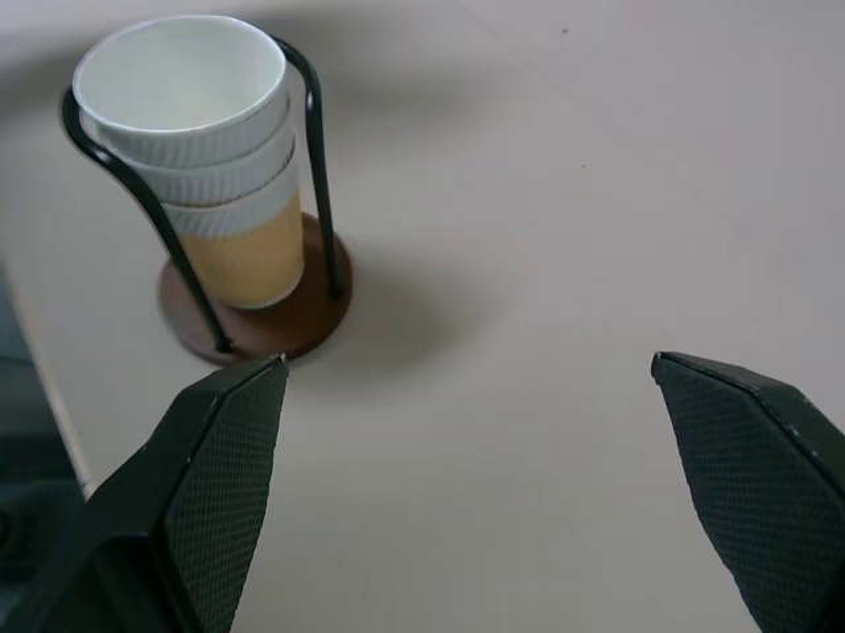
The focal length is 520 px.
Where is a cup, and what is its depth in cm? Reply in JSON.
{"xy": [180, 91], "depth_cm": 20.4}
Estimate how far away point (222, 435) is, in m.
0.071
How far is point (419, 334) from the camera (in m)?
0.286
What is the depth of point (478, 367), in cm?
27.7
